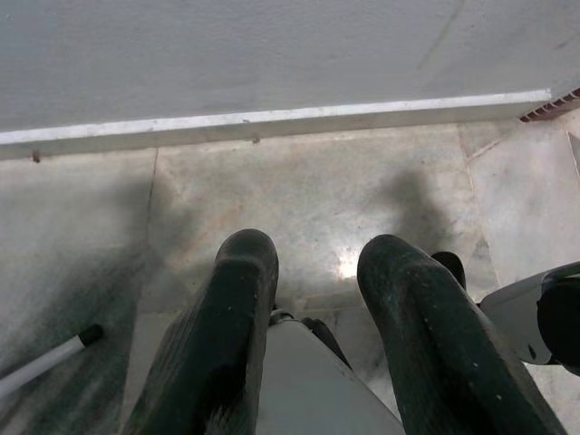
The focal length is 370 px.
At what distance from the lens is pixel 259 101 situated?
1.768ft

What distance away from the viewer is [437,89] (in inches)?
22.30

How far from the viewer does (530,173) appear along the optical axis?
27.65 inches

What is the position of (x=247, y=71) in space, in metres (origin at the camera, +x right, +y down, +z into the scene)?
(-0.054, -0.180, 0.452)

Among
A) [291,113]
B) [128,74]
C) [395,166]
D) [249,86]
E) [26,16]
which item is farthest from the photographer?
[395,166]

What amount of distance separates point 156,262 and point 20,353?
274mm

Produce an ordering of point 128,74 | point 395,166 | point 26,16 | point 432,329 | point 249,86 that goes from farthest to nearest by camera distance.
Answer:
point 395,166
point 249,86
point 128,74
point 26,16
point 432,329

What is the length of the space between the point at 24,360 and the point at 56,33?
0.557 m

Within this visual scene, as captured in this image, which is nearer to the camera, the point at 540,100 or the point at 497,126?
the point at 540,100

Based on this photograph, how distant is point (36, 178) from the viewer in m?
0.653

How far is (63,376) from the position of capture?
632 millimetres

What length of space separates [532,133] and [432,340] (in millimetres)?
804

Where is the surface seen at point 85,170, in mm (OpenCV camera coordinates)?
(-368, -84, 658)

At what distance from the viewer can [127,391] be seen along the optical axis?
25.35 inches

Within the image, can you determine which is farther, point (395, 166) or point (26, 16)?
point (395, 166)

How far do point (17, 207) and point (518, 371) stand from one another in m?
0.790

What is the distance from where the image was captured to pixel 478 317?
63mm

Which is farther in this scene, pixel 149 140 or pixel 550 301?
pixel 149 140

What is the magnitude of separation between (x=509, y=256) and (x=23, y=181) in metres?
0.896

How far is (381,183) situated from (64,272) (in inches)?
23.21

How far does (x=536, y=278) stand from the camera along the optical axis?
1.225 feet

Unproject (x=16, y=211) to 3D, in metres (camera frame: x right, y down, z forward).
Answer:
(-0.486, -0.011, 0.650)

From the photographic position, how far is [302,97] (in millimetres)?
542
